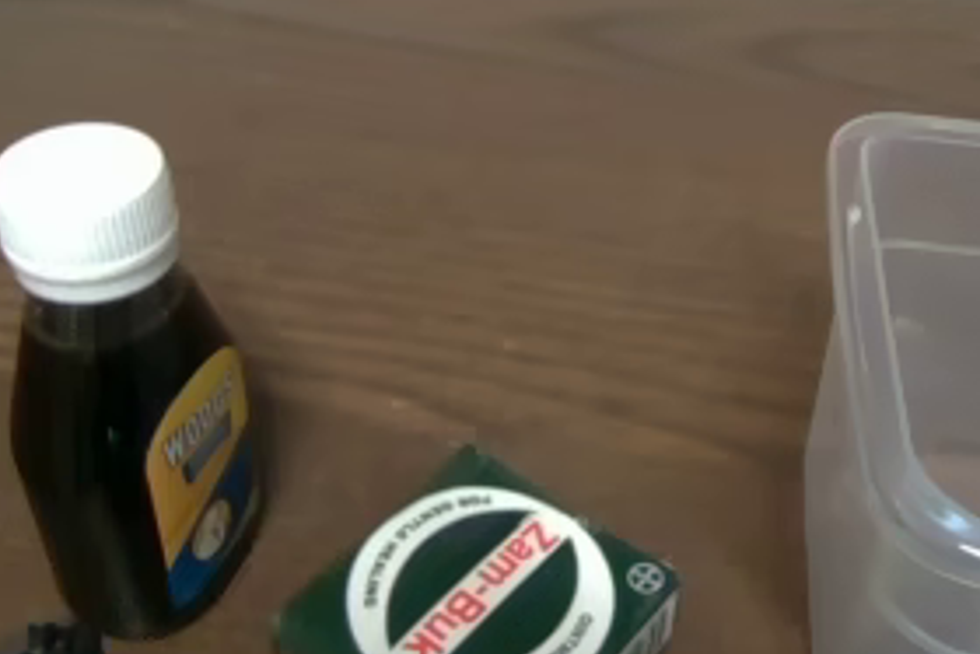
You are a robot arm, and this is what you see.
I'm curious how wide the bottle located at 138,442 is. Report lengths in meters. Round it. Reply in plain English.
From the image, the width of the bottle located at 138,442 is estimated at 0.04 m.
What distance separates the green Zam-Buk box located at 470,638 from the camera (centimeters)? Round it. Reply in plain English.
The green Zam-Buk box located at 470,638 lies at roughly 23 cm from the camera.
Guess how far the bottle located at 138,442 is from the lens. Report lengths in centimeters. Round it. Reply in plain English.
The distance from the camera to the bottle located at 138,442 is 22 cm.
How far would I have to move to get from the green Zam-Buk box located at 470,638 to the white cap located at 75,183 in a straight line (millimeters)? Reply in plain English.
The vector from the green Zam-Buk box located at 470,638 to the white cap located at 75,183 has a length of 116 mm.
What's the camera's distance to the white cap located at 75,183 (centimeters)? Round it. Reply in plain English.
The white cap located at 75,183 has a depth from the camera of 20 cm.
